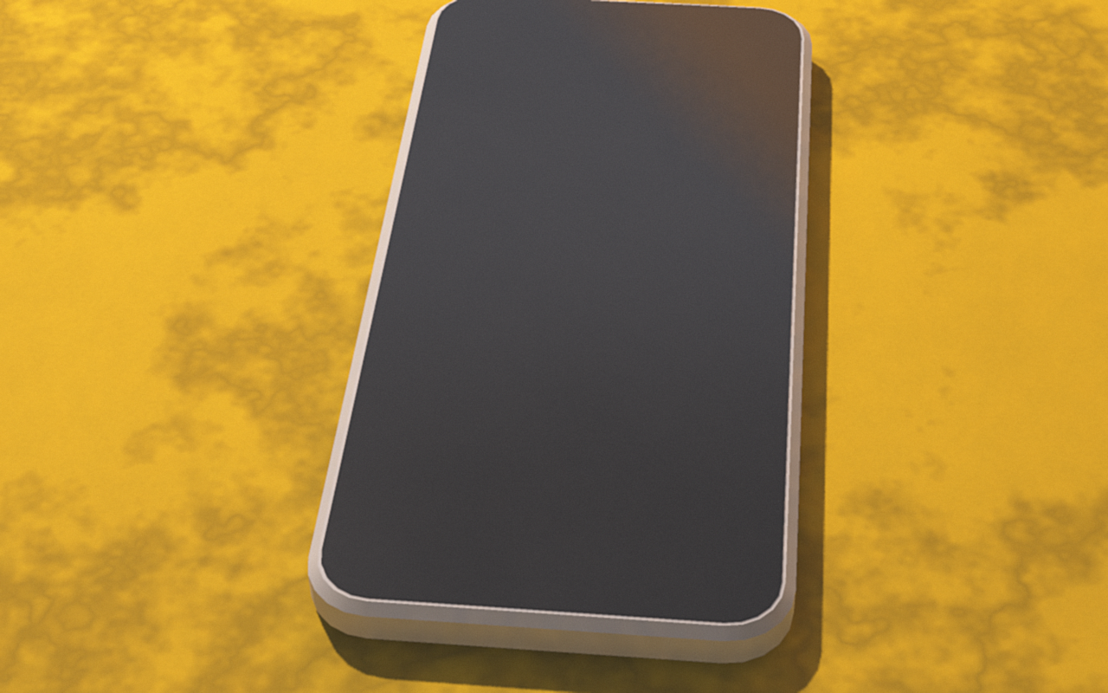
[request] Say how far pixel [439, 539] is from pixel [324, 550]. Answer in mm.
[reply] 16 millimetres
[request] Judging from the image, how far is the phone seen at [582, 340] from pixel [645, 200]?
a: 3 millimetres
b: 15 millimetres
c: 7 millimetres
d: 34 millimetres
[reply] d: 34 millimetres
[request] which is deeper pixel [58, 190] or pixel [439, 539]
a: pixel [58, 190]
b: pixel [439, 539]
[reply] a: pixel [58, 190]
